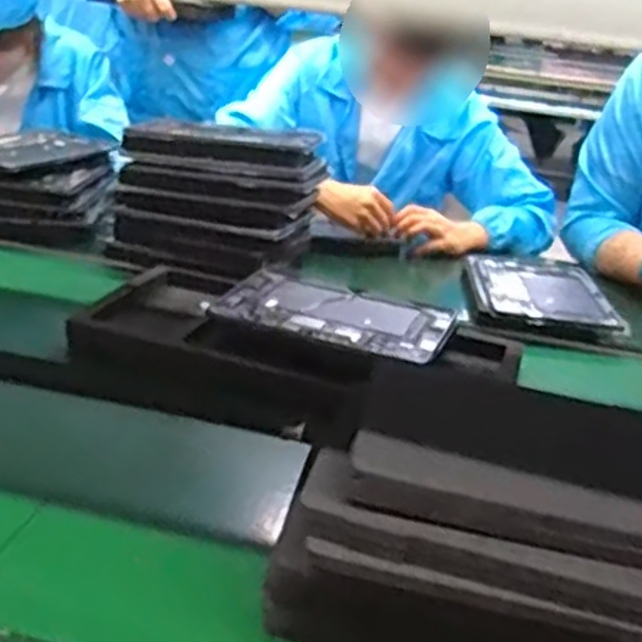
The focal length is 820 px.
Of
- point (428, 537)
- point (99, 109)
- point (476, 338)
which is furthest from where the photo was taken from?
point (99, 109)

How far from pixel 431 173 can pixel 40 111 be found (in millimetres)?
753

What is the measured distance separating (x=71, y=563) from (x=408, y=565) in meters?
0.274

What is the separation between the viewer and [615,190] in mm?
1346

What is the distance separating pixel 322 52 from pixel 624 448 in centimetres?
108.1

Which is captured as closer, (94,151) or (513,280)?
(513,280)

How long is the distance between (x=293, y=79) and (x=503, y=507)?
1104 millimetres

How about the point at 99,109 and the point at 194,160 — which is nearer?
the point at 194,160

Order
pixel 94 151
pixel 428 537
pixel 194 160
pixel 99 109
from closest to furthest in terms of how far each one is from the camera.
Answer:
pixel 428 537 → pixel 194 160 → pixel 94 151 → pixel 99 109

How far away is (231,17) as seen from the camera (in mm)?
1576

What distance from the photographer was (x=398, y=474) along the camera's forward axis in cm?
48.6

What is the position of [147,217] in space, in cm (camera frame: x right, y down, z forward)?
(-23.5, -14.0, 111.1)

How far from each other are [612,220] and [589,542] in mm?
967

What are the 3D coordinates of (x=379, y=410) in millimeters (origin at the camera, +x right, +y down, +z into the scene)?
(41, 61, 572)

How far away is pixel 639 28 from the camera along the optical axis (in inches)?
12.96

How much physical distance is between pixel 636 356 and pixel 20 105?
3.997 feet

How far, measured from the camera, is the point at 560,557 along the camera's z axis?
48.2cm

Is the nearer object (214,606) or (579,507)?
(579,507)

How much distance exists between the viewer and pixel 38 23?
149.5 centimetres

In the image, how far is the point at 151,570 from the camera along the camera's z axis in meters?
0.611

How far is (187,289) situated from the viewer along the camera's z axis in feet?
3.510

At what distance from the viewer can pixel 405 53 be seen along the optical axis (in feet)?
4.499

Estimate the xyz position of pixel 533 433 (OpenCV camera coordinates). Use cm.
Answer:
(14.9, 7.9, 58.1)
